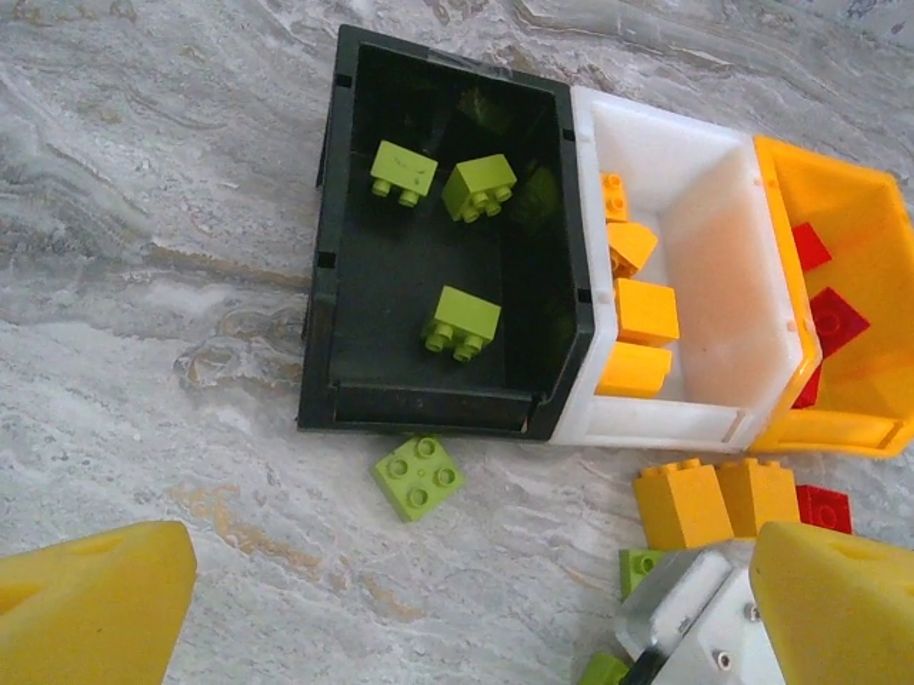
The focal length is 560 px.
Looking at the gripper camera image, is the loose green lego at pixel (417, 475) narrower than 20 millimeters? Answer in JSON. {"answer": false}
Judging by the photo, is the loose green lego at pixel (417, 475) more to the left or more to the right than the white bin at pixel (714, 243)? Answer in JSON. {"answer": "left"}
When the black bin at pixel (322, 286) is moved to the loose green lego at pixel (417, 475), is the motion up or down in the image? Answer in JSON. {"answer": "down"}
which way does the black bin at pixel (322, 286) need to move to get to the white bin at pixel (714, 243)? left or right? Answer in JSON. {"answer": "right"}
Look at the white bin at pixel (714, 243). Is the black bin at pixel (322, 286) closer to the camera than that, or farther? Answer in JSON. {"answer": "closer"}
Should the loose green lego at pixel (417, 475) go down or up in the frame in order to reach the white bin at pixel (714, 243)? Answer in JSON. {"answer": "up"}
